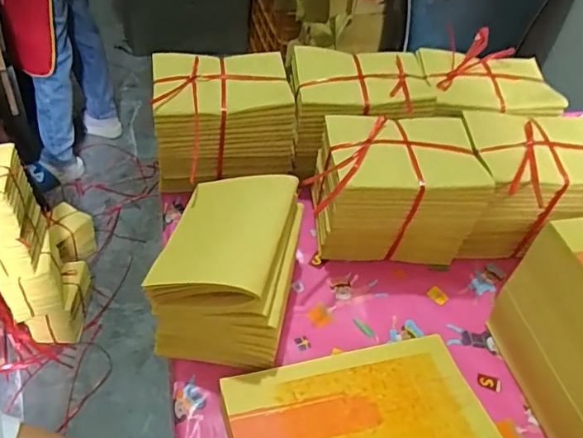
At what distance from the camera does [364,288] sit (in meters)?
0.593

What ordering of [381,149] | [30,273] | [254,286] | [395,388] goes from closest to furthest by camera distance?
[254,286] < [395,388] < [381,149] < [30,273]

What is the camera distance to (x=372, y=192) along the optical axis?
53.7cm

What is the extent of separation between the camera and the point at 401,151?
1.883ft

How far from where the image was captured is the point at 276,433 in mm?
448

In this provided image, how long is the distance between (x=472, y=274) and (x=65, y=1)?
4.797 feet

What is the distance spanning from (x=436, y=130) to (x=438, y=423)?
1.014 ft

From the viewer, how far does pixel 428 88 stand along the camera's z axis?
0.653 metres

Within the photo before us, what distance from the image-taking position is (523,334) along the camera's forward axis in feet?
1.752

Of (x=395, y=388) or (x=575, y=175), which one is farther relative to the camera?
(x=575, y=175)

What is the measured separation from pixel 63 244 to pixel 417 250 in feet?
3.608

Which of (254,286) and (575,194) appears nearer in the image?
(254,286)

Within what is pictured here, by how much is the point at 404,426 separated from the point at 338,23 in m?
1.175

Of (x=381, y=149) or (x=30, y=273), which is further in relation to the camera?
(x=30, y=273)

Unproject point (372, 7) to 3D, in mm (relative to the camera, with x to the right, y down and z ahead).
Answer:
(200, -523, 1330)

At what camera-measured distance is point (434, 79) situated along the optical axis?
2.207 ft

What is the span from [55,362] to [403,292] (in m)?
1.011

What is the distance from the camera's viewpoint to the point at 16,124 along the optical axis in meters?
1.789

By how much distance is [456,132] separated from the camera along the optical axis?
598mm

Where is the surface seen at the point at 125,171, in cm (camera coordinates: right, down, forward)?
(-56.2, -16.1, 173.8)

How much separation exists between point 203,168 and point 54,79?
987 millimetres

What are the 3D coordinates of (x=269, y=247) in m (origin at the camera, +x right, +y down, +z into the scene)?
(-0.020, 0.026, 0.477)

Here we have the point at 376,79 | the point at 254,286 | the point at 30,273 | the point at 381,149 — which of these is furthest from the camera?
the point at 30,273
